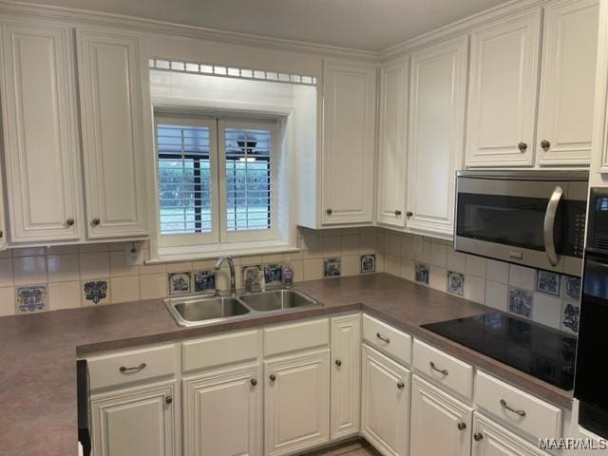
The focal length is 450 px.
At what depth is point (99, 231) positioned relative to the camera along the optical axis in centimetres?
212

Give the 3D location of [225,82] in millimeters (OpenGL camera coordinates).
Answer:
(-467, 869, -2654)

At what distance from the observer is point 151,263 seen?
247 centimetres

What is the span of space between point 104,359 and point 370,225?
5.47 ft

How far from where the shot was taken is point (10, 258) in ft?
7.19

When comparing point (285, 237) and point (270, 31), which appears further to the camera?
point (285, 237)

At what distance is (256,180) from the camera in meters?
2.90

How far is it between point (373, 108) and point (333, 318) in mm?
1278

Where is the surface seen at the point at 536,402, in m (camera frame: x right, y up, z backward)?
(0.81, -0.60, -1.55)

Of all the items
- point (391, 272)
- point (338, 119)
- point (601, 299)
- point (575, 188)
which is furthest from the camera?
point (391, 272)

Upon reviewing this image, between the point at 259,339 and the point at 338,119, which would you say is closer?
the point at 259,339

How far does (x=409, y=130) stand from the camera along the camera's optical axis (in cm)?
247

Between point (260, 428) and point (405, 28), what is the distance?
2.15m

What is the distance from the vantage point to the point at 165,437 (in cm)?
205

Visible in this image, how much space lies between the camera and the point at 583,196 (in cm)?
150

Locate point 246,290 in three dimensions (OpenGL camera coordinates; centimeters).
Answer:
(-35, -38, -270)

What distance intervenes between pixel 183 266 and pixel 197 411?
0.81 metres

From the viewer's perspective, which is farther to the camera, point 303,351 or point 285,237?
point 285,237

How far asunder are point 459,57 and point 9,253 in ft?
7.80

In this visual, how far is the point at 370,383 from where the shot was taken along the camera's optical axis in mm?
2447

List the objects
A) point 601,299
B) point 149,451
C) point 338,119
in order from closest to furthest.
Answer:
point 601,299
point 149,451
point 338,119

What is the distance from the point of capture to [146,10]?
1.99 meters

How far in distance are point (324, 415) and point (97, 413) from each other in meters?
1.16
